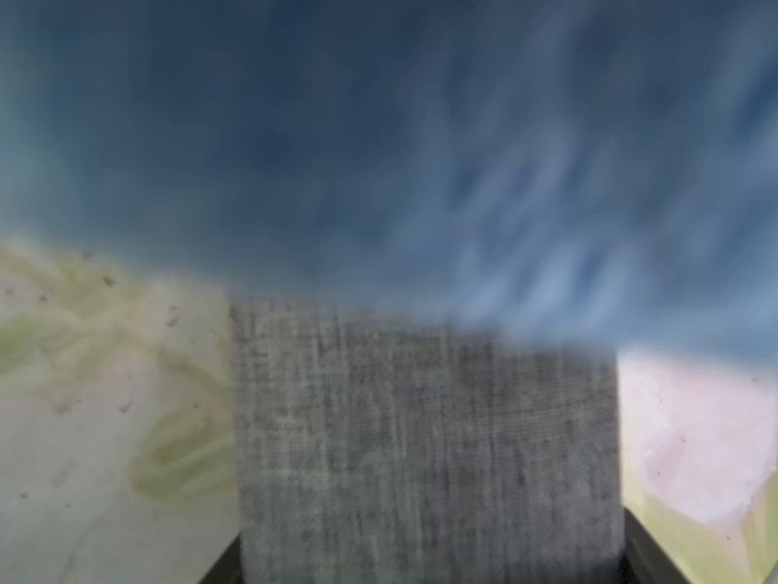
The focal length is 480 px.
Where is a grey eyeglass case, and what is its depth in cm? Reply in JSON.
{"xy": [426, 420], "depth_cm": 6.9}
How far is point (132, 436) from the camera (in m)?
0.090
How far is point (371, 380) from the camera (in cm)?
6.9
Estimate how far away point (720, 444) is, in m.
0.151
